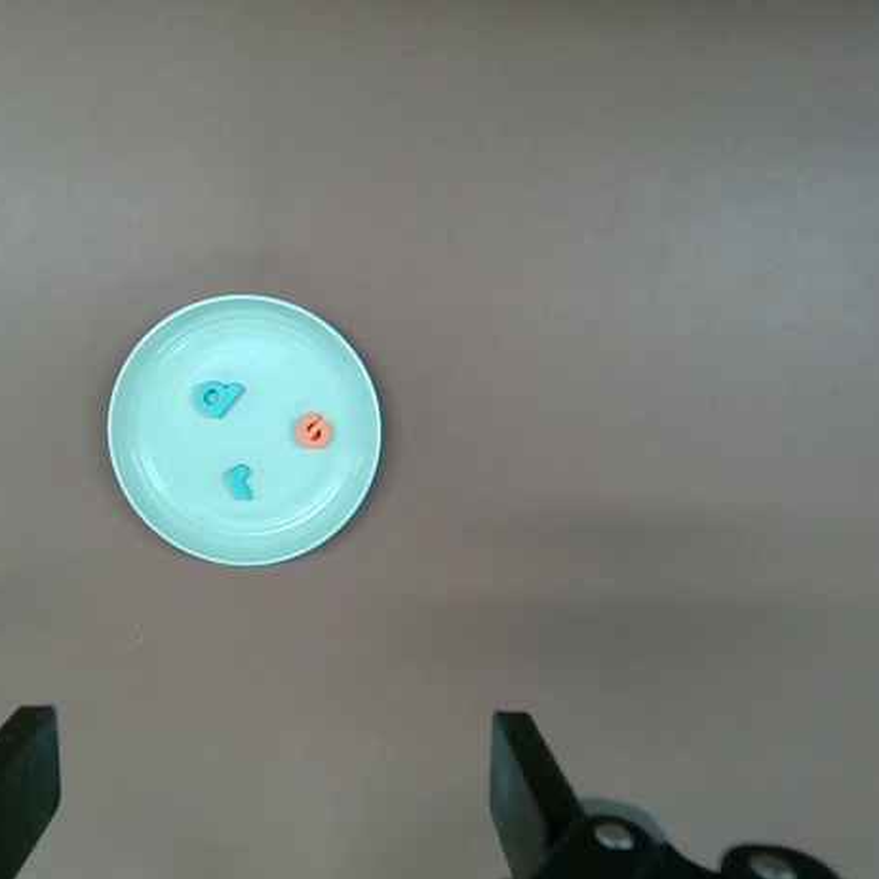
(1) For a two-finger grasp, how wide is the blue plate at (217, 470)? In inches, please. Number only.
Solution: 7.8
(2) Let me know the depth of the blue plate at (217, 470). In inches, please. Number only.
Solution: 22.0
